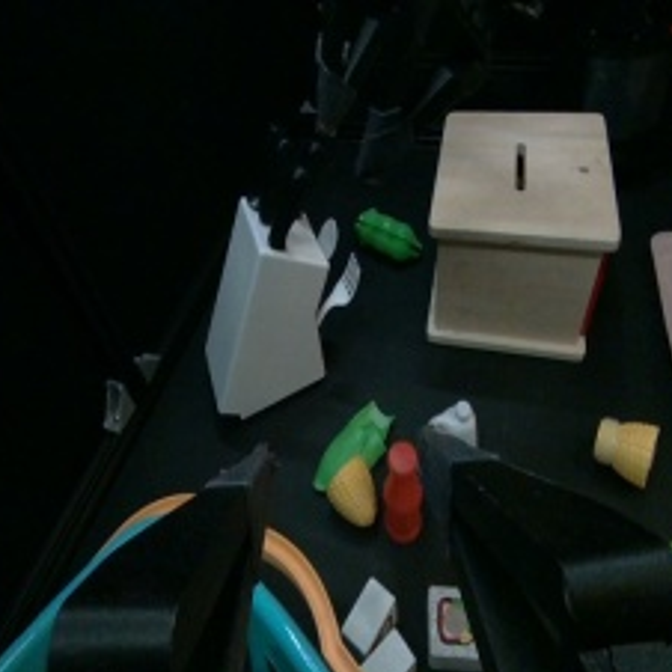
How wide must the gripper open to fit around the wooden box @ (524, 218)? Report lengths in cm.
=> approx. 14.8 cm
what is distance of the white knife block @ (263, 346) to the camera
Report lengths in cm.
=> approx. 42.7 cm
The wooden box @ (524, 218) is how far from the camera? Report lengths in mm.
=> approx. 396 mm
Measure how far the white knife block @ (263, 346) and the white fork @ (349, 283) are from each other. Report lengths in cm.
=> approx. 9.0 cm
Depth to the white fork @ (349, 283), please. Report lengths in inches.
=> approx. 16.9 in
